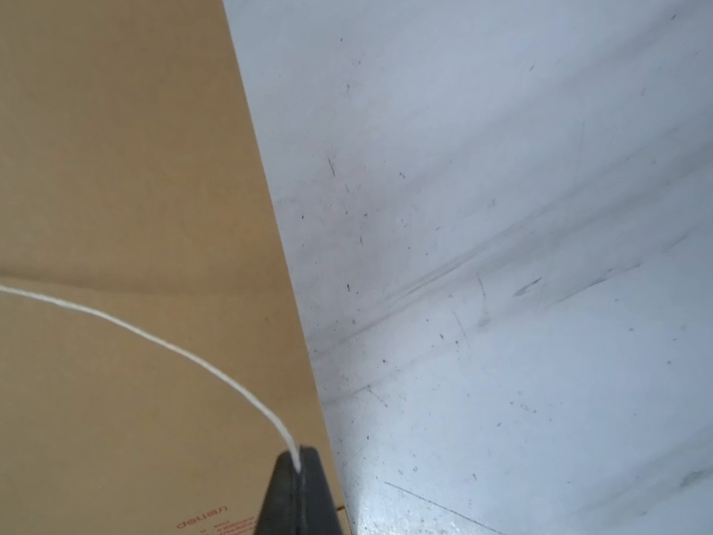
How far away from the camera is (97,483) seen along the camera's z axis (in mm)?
141

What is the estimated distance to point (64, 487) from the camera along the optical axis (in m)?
0.136

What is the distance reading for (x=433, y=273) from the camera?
242 millimetres

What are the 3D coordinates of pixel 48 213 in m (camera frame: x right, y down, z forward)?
(-0.079, -0.013, 0.079)

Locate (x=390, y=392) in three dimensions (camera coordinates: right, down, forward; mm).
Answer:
(19, 75, 235)

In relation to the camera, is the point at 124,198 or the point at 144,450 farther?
the point at 144,450

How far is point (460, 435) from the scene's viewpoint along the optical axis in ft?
0.735

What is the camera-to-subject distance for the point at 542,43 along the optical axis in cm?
25.3

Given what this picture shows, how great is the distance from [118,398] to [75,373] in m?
0.019

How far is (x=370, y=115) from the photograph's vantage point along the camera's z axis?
0.885ft

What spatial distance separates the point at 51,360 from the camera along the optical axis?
0.332 ft

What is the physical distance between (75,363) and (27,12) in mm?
94

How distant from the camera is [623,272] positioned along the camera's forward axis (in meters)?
0.223

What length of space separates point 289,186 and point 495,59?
162mm

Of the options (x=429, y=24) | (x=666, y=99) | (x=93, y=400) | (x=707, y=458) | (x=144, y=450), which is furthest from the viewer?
(x=429, y=24)

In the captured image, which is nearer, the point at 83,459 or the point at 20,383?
the point at 20,383

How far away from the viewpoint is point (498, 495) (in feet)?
0.707

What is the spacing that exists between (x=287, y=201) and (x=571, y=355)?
203 millimetres

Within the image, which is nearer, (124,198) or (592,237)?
(124,198)

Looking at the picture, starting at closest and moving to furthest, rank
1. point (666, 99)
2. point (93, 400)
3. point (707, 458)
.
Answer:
1. point (93, 400)
2. point (707, 458)
3. point (666, 99)

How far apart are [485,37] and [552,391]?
8.53 inches

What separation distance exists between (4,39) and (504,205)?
0.241 m

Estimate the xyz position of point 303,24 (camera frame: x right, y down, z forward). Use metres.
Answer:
(-0.047, -0.191, 0.297)
